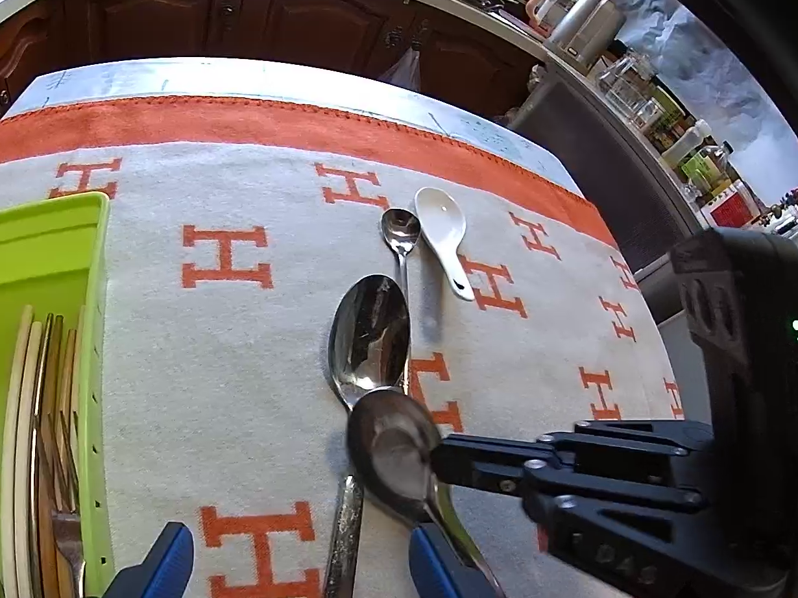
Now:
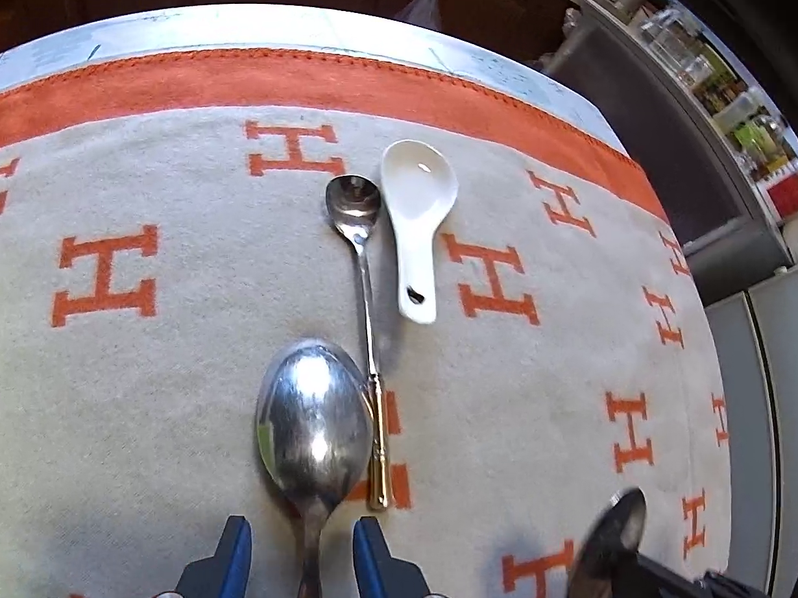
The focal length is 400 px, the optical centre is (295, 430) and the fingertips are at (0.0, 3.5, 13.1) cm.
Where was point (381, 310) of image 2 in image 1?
[425, 300]
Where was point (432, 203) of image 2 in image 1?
[450, 233]
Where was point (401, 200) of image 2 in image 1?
[430, 229]
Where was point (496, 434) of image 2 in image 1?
[508, 388]
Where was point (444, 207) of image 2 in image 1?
[459, 236]
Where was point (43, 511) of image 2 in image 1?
[177, 431]
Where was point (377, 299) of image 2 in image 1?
[421, 294]
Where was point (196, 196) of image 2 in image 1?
[290, 211]
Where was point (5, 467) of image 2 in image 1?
[135, 395]
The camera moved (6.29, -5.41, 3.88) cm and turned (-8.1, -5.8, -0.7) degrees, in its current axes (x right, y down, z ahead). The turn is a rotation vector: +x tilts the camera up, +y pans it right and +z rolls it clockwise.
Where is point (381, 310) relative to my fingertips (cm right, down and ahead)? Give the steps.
Match in image 1: (425, 300)
Lens distortion: too large to triangulate
Depth ≈ 15.5 cm
Right of the camera ≈ 3.5 cm
Down from the camera ≈ -4.9 cm
Offset = (right, down, depth) - fingertips = (3.5, -4.9, 15.5) - (0.0, 3.5, 13.1) = (3.5, -8.4, 2.4) cm
Between the fingers? no
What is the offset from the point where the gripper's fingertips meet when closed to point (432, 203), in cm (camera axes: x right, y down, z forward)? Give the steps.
Match in image 1: (450, 233)
Lens distortion: too large to triangulate
Depth ≈ 15.7 cm
Right of the camera ≈ 6.4 cm
Down from the camera ≈ -10.6 cm
Offset = (right, down, depth) - fingertips = (6.4, -10.6, 15.7) - (0.0, 3.5, 13.1) = (6.4, -14.1, 2.6) cm
Between the fingers? no
